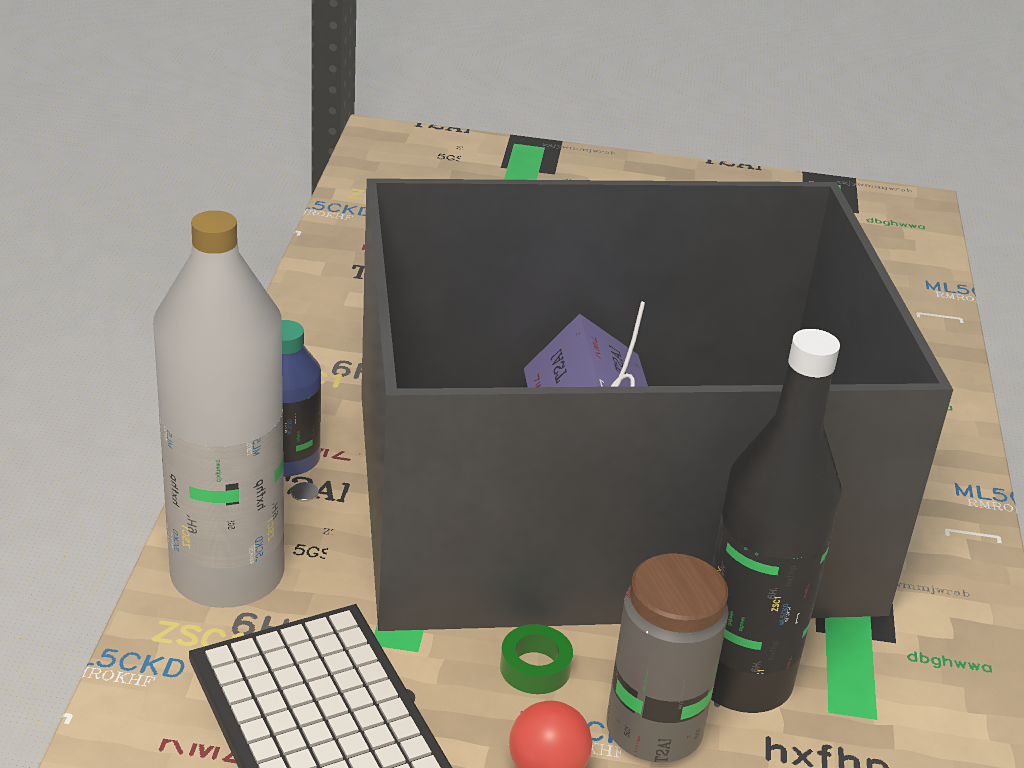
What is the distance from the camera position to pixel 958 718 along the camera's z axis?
3.927 feet

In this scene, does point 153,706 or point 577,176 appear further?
point 577,176

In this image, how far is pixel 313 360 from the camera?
52.51 inches

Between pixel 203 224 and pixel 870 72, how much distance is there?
347.9cm

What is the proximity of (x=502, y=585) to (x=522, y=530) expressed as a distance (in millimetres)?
55

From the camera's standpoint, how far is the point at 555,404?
111.9 cm

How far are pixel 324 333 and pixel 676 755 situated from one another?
1.925 feet

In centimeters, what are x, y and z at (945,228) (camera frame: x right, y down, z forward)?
(47.6, -17.1, 179.4)

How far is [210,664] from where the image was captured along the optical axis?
1.167 m

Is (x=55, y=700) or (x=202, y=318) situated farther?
(x=55, y=700)

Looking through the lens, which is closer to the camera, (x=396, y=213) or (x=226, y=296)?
(x=226, y=296)

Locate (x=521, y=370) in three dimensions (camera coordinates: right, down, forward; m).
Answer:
(0.009, -0.012, 1.462)

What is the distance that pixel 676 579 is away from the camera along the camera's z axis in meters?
1.087

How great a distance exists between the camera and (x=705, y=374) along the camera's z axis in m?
1.489

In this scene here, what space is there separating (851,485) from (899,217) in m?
0.688

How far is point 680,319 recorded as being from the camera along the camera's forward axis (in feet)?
4.755

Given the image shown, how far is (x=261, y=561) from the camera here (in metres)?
1.224
